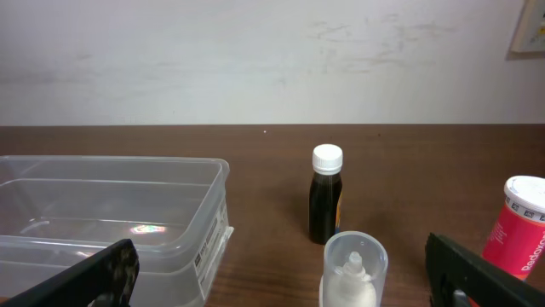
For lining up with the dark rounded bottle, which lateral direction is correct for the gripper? Right.
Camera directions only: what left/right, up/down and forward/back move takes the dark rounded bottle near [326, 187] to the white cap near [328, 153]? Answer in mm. Right 1 millimetre, up 35 millimetres and back 5 millimetres.
